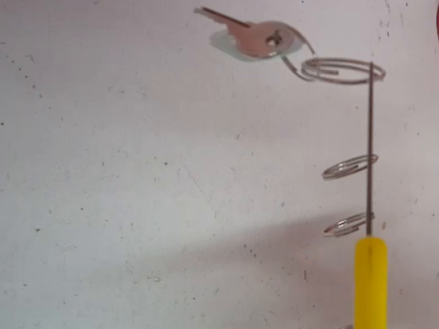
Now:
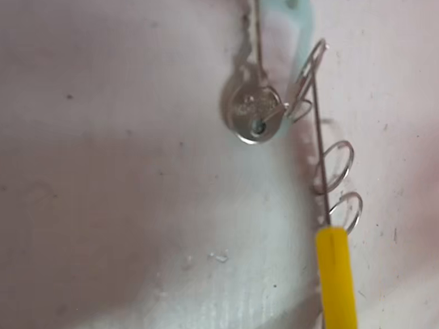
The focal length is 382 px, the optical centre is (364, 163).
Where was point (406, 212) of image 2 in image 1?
[316, 259]
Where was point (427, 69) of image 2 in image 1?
[323, 163]
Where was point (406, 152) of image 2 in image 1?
[309, 218]
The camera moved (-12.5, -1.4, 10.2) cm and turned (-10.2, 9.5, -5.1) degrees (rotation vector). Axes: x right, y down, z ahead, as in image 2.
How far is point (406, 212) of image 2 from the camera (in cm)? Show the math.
In image 1: (316, 259)
Lens distortion: small, but non-square pixels can throw off triangulation
Depth by eye ≈ 22.5 cm
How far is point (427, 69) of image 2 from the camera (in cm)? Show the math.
In image 1: (323, 163)
Lens distortion: small, but non-square pixels can throw off triangulation
Depth by eye ≈ 22.1 cm
